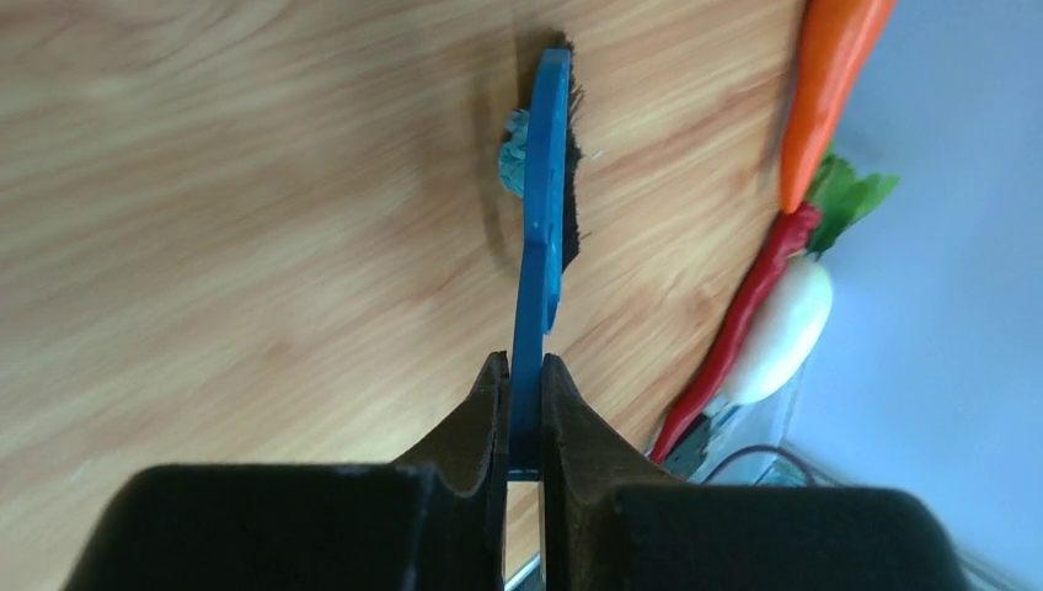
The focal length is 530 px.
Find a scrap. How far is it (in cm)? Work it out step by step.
Location: (511, 150)
Edges: (510, 192), (515, 110)
Size in pixels = sqrt((515 - 510)**2 + (192 - 110)**2) = 82 px
Physical size ~ 3.1 cm
Distance from the camera = focal length * physical size / size in pixels = 530 * 3.1 / 82 = 20.0 cm
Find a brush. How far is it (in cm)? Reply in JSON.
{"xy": [545, 209], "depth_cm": 15.6}
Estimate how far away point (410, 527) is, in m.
0.032
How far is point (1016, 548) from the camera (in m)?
0.548
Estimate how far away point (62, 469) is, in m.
0.152
